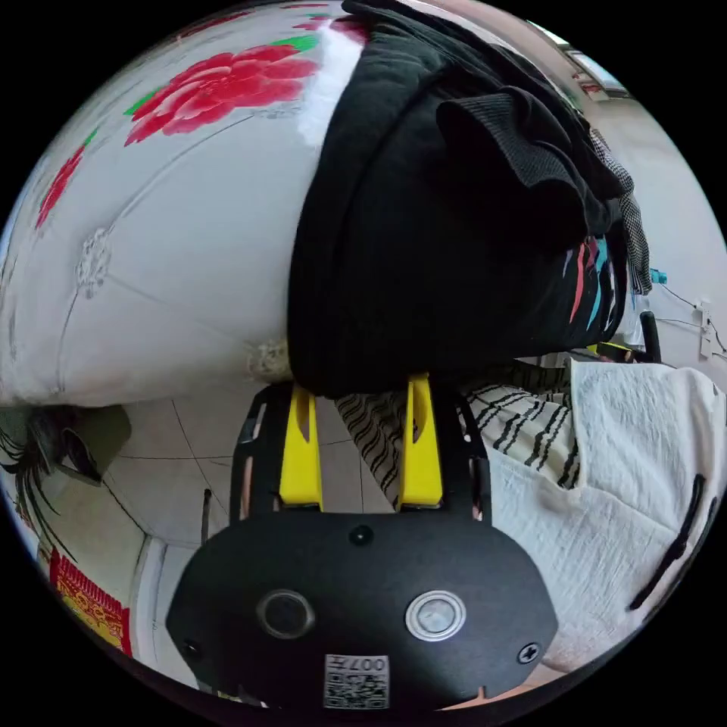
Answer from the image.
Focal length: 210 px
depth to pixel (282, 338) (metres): 0.08
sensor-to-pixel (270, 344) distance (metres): 0.08
